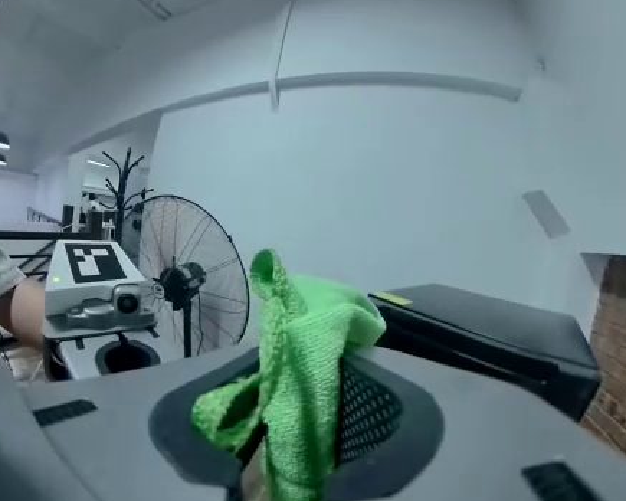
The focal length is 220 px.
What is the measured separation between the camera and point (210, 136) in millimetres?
1142

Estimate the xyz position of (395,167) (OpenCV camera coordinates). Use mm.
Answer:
(360, -357, 880)

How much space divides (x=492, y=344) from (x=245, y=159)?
3.957 feet

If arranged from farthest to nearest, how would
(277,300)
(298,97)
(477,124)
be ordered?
(298,97)
(477,124)
(277,300)

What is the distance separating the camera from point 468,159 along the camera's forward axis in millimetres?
792

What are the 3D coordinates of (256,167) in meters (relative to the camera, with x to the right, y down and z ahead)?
(-0.290, -0.430, 1.059)

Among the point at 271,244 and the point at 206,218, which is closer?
the point at 206,218

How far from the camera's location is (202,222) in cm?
77.7

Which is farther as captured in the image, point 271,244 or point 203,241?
point 271,244

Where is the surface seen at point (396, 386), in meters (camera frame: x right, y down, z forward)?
(0.028, 0.046, 0.065)

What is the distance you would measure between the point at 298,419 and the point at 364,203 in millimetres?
914

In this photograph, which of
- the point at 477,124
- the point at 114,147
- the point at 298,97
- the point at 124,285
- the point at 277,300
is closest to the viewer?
the point at 277,300

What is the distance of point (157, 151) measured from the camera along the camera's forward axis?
1284 millimetres

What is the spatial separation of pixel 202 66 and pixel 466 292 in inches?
76.17

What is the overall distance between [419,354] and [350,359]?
0.307 metres

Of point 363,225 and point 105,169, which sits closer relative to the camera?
point 363,225

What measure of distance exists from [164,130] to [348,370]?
186.7cm

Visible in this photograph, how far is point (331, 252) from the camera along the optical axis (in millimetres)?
965

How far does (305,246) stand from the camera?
0.997 meters

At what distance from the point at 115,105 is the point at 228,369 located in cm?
284.1

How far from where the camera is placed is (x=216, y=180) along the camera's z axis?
1.131 metres

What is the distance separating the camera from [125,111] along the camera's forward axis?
1.383m

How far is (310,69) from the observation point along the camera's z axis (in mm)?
910
